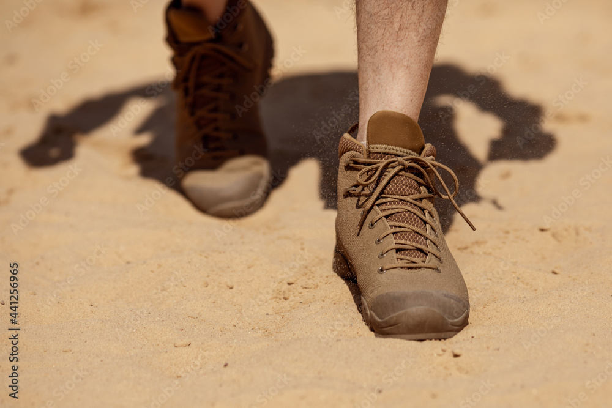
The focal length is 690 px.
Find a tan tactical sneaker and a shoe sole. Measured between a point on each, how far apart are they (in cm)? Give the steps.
Tan tactical sneaker: at (398, 232), depth ≈ 71.0 cm
Shoe sole: at (406, 317), depth ≈ 65.4 cm
Offset in the image plane ≈ 7.9 cm
Depth offset = 71.0 - 65.4 = 5.6 cm
Distance = √(offset in the image plane² + depth offset²) = √(7.9² + 5.6²) = 9.7 cm
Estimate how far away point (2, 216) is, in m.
0.939
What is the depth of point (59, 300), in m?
0.760
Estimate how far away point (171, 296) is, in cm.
76.6
